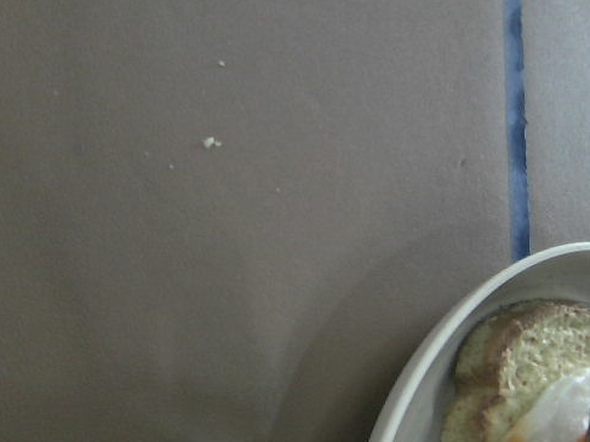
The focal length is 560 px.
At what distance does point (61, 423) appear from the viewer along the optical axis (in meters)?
0.143

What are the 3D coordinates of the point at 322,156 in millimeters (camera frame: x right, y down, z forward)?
(9, -21, 182)

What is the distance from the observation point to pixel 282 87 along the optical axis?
0.178 metres

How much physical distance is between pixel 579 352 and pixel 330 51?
127mm

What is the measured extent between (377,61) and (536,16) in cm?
8.3

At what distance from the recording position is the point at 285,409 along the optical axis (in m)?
0.170

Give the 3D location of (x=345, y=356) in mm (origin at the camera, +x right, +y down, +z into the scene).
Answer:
(16, 44, 181)

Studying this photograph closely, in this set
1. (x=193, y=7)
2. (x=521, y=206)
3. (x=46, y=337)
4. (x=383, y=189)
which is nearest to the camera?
(x=46, y=337)

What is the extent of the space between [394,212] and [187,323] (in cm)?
8.0

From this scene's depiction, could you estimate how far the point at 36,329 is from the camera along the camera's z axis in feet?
0.468

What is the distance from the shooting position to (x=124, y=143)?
0.156 m

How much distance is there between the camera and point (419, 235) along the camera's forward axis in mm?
197

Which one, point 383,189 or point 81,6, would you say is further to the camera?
point 383,189

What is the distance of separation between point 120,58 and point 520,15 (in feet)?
0.519

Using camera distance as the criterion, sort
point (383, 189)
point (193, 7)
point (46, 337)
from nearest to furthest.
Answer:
point (46, 337), point (193, 7), point (383, 189)

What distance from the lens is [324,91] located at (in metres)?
0.184

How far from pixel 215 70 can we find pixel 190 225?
47mm

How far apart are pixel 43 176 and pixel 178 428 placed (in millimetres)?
77

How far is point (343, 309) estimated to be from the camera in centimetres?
18.2

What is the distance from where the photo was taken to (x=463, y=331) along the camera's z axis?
0.181 metres

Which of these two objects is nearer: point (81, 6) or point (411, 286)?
point (81, 6)

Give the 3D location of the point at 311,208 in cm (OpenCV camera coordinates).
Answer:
(0.5, -0.4, 17.9)

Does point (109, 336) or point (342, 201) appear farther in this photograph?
point (342, 201)
